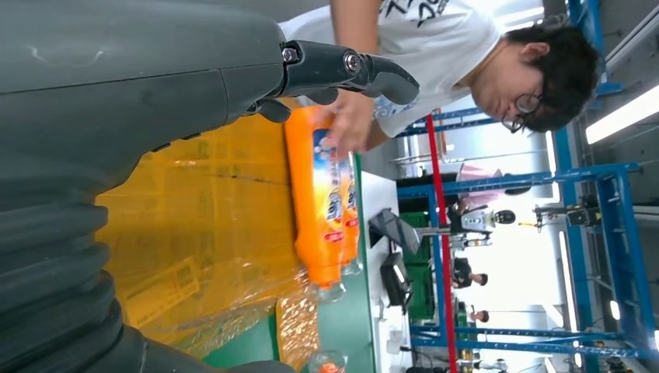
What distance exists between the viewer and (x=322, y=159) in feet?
1.70

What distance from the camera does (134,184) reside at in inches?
11.09

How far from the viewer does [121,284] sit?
0.866 ft
